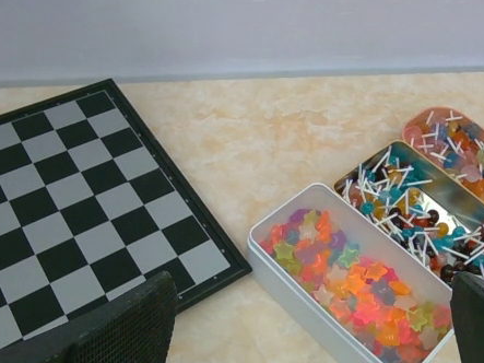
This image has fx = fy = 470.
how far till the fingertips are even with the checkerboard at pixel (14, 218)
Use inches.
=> 8.4 inches.
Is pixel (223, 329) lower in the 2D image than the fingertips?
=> Yes.
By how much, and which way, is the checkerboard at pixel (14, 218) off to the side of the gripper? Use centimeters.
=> Left 28.8 centimeters.
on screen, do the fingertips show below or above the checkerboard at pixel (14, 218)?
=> Below.
